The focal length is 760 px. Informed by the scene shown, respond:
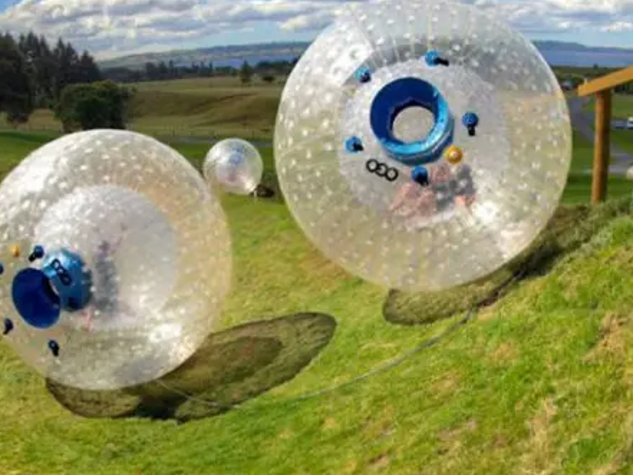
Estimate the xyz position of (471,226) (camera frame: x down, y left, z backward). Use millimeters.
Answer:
(-131, -1774, -8651)

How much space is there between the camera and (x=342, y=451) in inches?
357

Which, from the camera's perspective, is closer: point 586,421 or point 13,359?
point 586,421

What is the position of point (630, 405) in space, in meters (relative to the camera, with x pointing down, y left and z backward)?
(1.47, -2.75, -6.56)

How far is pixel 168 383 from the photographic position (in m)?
13.6

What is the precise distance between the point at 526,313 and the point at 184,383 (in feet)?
21.7

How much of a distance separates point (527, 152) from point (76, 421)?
8.81m

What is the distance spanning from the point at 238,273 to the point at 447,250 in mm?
10685

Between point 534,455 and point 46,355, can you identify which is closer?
point 534,455

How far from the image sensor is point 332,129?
28.5ft

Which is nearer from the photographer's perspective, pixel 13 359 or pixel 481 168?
pixel 481 168

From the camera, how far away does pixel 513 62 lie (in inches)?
355

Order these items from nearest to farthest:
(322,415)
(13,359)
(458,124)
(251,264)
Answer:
(458,124)
(322,415)
(13,359)
(251,264)

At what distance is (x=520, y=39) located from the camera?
30.8 ft

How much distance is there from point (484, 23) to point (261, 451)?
6165 millimetres

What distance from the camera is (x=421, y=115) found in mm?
8525

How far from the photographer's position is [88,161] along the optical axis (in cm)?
978

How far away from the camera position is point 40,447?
40.4ft

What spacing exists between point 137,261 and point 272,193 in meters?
19.2

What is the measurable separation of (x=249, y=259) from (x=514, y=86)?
11.5m

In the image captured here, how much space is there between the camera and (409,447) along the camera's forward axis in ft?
27.0

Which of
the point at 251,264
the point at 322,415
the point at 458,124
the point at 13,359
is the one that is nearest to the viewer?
the point at 458,124

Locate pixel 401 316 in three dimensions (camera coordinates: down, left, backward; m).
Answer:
(1.32, -1.42, -12.64)
